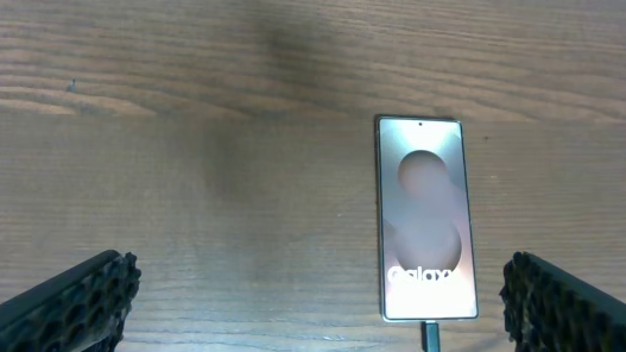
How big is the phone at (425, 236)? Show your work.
Physical size ≈ 16.1 cm
Endpoints: (420, 118), (430, 319)
Size in pixels = √((430 − 420)² + (319 − 118)²) = 201 px
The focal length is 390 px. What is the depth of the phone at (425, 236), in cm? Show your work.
Depth = focal length × physical size ÷ size in pixels = 390 × 16.1 ÷ 201 = 31.2 cm
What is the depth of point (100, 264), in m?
0.09
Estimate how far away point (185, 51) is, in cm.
33.3
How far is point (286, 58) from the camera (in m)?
0.34
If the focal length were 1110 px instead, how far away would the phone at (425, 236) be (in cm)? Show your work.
Depth = focal length × physical size ÷ size in pixels = 1110 × 16.1 ÷ 201 = 88.9 cm
